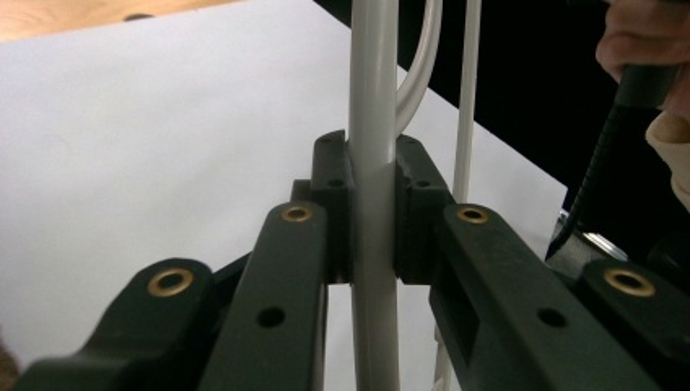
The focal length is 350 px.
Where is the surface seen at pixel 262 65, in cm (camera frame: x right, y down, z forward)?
(-9.7, -15.3, 41.5)

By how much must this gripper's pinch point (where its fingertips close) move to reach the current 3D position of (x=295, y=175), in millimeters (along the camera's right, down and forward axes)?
(-51, -15, 222)

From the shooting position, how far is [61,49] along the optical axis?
0.321 meters

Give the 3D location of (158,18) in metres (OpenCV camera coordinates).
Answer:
(-0.215, -0.204, 0.404)

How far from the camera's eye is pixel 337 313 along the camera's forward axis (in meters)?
0.262

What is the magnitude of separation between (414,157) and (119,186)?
24.5cm

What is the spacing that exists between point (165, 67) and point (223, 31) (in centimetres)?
10.9

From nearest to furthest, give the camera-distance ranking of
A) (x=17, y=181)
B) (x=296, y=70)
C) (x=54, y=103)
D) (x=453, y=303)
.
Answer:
(x=453, y=303)
(x=17, y=181)
(x=54, y=103)
(x=296, y=70)

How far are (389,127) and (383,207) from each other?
0.074ft

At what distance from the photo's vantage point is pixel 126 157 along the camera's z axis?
27.7 centimetres

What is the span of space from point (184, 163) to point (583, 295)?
29.3 cm

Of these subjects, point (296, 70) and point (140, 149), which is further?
point (296, 70)

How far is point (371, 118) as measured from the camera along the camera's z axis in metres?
0.098

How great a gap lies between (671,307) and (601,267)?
1.1 centimetres

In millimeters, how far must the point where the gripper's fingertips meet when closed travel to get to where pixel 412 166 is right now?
18

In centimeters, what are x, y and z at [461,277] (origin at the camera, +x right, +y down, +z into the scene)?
(2.3, 1.6, 7.0)

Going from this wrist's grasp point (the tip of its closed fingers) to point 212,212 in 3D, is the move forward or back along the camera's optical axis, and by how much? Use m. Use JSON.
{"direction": "forward", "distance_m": 0.167}

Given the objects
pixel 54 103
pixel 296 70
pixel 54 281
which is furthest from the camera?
pixel 296 70

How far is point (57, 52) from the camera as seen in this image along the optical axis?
0.318 m

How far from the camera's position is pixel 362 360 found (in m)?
0.105

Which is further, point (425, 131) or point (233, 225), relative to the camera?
point (425, 131)

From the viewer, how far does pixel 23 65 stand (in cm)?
29.6

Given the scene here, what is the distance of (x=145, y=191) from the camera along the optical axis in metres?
0.265

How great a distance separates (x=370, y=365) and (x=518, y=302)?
0.062 meters

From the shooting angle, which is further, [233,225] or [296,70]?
[296,70]

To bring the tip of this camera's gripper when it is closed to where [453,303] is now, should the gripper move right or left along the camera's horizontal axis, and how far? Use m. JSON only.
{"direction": "right", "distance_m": 0.019}

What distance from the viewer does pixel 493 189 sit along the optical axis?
0.429 m
